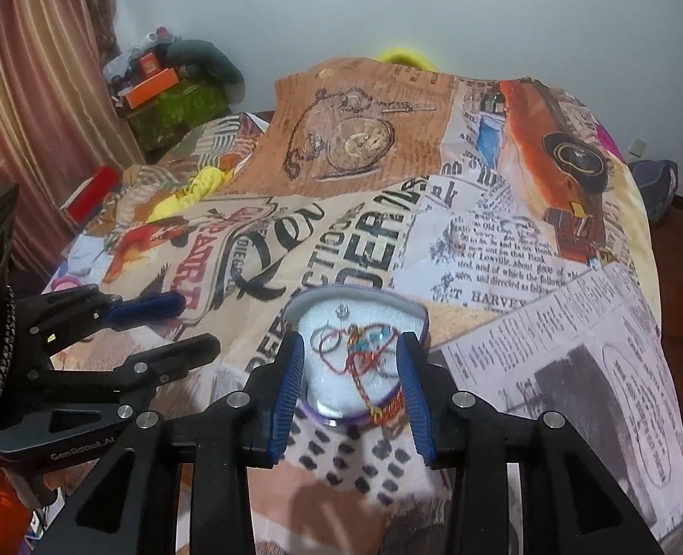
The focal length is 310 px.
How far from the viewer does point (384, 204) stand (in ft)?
1.006

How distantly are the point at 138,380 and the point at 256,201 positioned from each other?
429mm

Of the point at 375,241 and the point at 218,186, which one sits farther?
the point at 218,186

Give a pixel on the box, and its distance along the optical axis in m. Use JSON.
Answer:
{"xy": [356, 325], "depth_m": 0.210}

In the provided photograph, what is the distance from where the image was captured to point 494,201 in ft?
1.152

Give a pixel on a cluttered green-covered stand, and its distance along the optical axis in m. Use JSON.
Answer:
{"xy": [177, 106], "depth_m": 1.197}

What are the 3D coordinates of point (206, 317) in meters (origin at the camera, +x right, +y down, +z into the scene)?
(-0.128, 0.039, 0.272)

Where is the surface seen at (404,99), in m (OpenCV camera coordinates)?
(0.124, -0.349, 0.525)

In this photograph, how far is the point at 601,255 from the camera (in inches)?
9.11

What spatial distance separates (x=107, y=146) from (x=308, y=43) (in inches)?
48.63

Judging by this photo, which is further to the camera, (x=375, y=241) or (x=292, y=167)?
(x=292, y=167)

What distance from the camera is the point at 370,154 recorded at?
497 millimetres

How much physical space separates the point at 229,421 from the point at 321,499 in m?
0.123

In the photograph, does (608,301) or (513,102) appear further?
(513,102)

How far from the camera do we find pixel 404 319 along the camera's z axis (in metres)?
0.201

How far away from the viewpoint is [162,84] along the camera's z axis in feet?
3.509

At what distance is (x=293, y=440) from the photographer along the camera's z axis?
17.6 cm

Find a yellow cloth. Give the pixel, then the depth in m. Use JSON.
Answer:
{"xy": [192, 193], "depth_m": 0.560}

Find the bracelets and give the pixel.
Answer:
[366,355]

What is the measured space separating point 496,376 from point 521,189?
350 mm

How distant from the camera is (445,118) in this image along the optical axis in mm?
471
